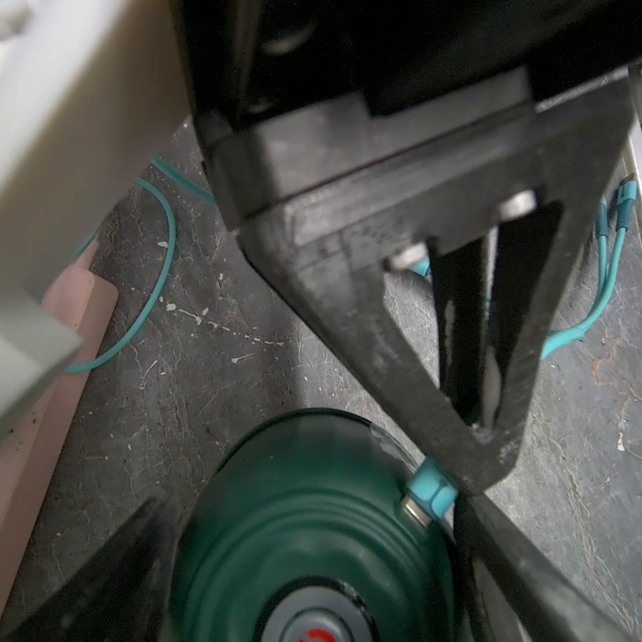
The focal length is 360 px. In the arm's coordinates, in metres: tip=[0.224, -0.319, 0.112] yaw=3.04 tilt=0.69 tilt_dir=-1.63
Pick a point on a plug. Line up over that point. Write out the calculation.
Plug: pixel (429, 493)
Where the gripper would land: (316, 509)
Gap right in the picture ≈ 0.026 m
Gap up in the picture ≈ 0.008 m
Picture right, in the arm's axes = (cos(yaw), sin(yaw)) = (cos(3.04), sin(3.04)) = (-0.995, 0.101)
Picture up, in the arm's axes = (-sin(yaw), cos(yaw)) = (-0.101, -0.995)
Move = gap right × picture right + gap up × picture up = 0.026 × (-0.995, 0.101) + 0.008 × (-0.101, -0.995) = (-0.027, -0.005) m
Target = tip + move = (0.224, -0.319) + (-0.027, -0.005) = (0.197, -0.324) m
Distance to move = √((-0.027)² + (-0.005)²) = 0.027 m
Already lined up (within 0.02 m)? 0.027 ≥ 0.02, so no
